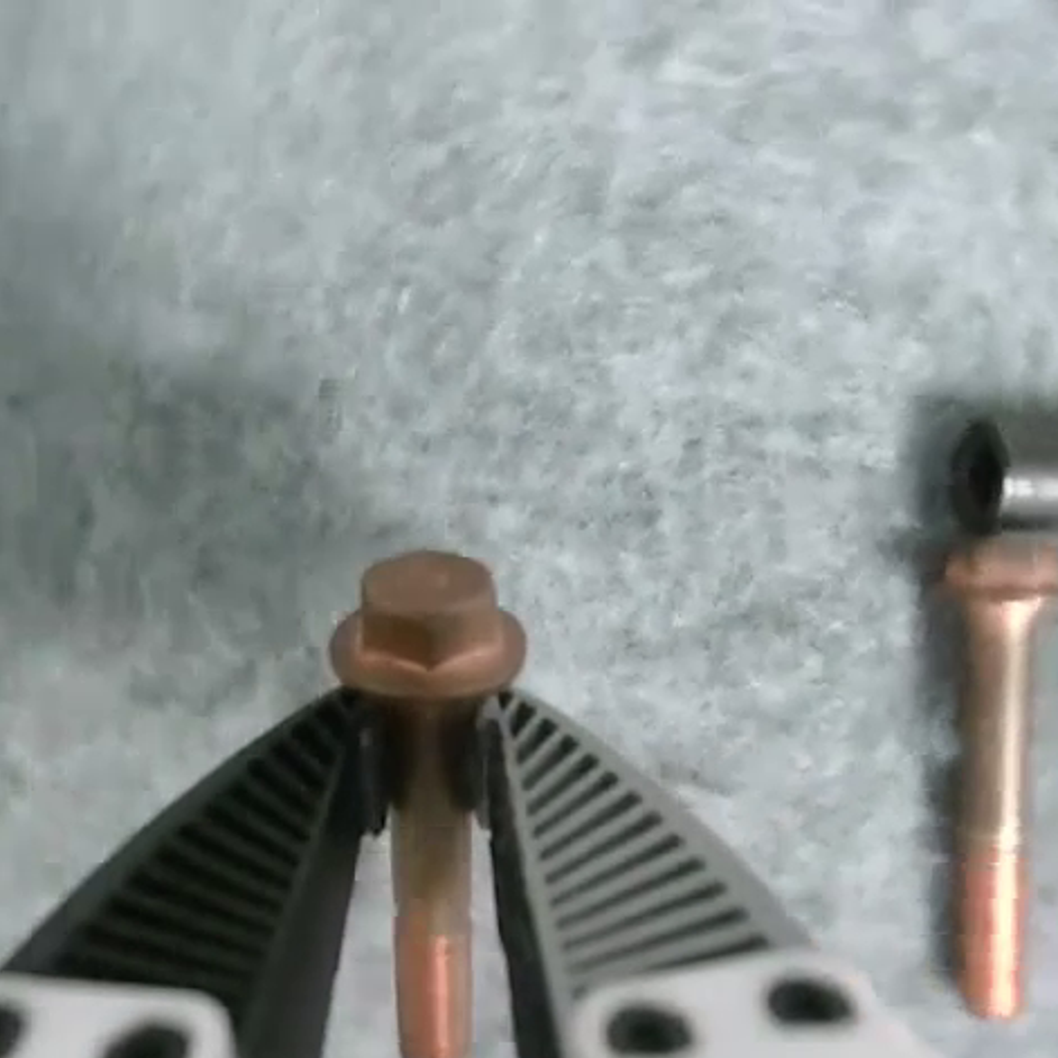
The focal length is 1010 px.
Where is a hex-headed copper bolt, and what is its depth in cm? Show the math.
Location: (1005, 582)
Edge pixels: (1005, 540), (1005, 1018)
Span in pixels = 1018 - 540 = 478 px
Real span ~ 7.3 cm
Distance from the camera = focal length * real span / span in pixels = 1010 * 7.3 / 478 = 15.4 cm
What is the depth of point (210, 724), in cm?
16.2
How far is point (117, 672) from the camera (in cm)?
16.3
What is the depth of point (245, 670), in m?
0.163
